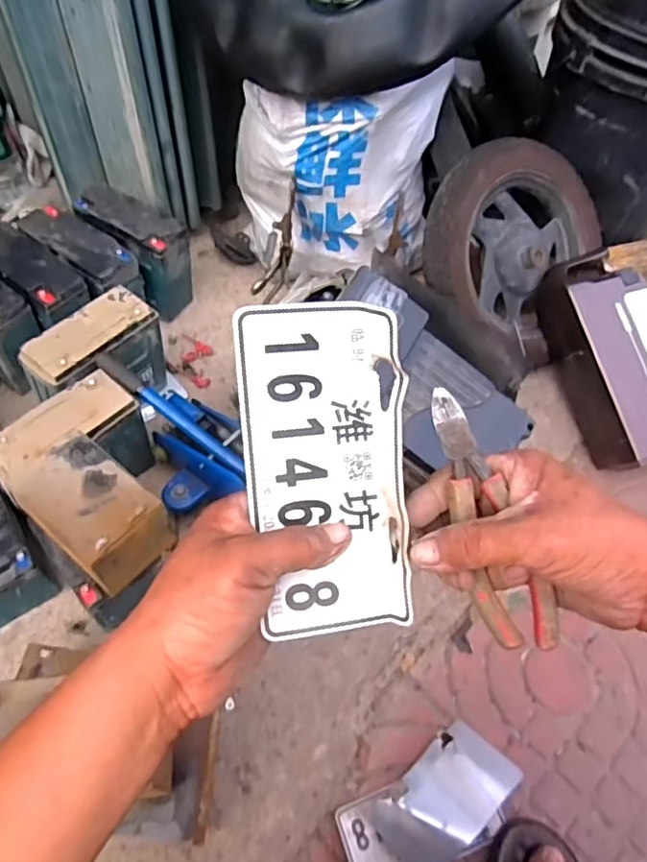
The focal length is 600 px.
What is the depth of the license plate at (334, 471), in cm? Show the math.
Edges: (309, 302), (336, 633)
Physical size: about 18.4 cm
Apparent size = sqrt((336 - 309)^2 + (633 - 302)^2) = 332 px
Depth = focal length * physical size / apparent size = 600 * 18.4 / 332 = 33.3 cm
